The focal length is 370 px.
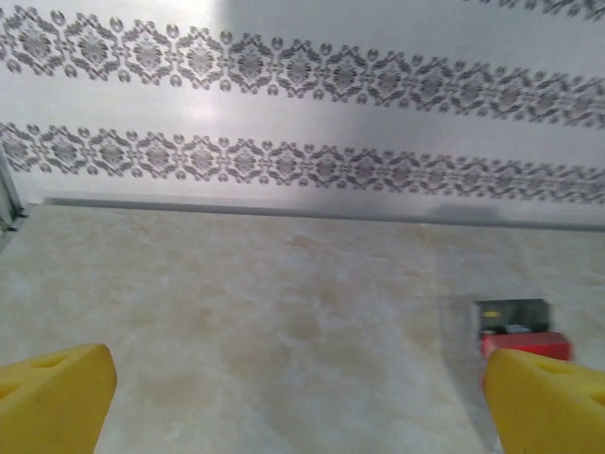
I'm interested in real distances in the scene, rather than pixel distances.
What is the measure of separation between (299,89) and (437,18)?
0.185m

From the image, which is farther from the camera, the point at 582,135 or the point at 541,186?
the point at 541,186

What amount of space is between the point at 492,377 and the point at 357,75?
451mm

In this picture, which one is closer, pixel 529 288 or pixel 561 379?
pixel 561 379

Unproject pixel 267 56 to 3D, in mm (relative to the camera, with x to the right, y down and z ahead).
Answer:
(-36, -211, 450)

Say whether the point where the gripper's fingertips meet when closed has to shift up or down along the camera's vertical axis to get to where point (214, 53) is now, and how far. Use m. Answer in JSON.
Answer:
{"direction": "up", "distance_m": 0.245}

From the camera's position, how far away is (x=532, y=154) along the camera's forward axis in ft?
1.894

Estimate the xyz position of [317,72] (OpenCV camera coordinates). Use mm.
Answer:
(26, -199, 468)

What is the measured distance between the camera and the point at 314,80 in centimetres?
47.4

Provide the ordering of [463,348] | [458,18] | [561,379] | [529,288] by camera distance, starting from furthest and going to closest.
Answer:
1. [529,288]
2. [458,18]
3. [463,348]
4. [561,379]

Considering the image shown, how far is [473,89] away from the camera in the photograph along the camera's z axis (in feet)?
1.650

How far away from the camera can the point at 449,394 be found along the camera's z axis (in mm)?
367

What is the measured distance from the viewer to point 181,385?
0.340 m

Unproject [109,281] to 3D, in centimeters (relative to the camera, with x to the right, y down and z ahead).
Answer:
(-21.4, 5.9, 42.4)

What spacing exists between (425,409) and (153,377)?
0.850 feet

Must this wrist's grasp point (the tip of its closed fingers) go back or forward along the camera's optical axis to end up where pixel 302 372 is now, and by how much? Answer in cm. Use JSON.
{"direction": "forward", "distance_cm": 27.4}

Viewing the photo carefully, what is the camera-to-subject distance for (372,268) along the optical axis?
0.499m

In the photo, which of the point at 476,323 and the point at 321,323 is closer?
the point at 476,323

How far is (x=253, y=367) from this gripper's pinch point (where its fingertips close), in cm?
29.2

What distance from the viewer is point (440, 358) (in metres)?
0.399

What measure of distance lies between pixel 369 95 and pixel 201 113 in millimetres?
222

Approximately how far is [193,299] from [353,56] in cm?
35.1

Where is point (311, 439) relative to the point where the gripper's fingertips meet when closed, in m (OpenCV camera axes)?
(0.012, 0.146, 0.224)

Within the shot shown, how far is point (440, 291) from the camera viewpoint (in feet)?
1.578

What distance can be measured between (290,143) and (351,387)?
0.325 m

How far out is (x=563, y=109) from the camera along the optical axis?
536mm

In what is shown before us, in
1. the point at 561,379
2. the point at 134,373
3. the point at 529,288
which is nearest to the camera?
the point at 561,379
